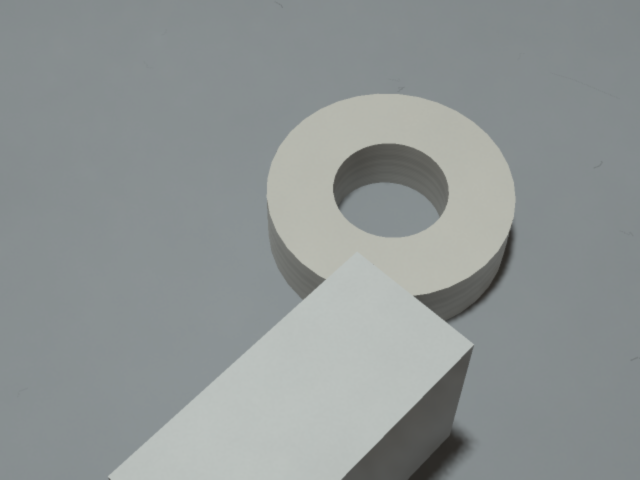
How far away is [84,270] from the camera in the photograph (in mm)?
321

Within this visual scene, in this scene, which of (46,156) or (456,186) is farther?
(46,156)

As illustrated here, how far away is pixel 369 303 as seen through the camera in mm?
259

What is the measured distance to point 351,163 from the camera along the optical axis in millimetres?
325

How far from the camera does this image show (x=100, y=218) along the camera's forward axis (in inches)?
13.03

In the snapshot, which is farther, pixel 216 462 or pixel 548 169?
pixel 548 169

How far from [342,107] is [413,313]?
0.303 feet

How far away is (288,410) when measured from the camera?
0.244 metres

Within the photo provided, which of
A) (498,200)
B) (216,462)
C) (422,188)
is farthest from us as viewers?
(422,188)

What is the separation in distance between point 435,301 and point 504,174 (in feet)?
0.142

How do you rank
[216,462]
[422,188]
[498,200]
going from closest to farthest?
[216,462], [498,200], [422,188]

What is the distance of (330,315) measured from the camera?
0.257 meters

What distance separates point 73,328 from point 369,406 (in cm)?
10.3

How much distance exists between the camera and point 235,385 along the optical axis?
247 mm

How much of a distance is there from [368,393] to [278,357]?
2.1cm

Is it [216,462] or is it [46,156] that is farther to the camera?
[46,156]

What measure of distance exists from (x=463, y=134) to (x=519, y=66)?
0.171 feet

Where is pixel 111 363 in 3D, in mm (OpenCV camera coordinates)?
(-56, 33, 306)

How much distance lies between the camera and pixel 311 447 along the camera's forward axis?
0.786 ft

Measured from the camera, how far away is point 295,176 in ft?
1.039

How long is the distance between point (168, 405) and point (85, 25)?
14.0cm

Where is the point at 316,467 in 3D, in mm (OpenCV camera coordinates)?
(-1, 47, 237)

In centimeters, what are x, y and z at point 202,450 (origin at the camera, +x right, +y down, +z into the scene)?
(-2.5, 4.4, 23.9)
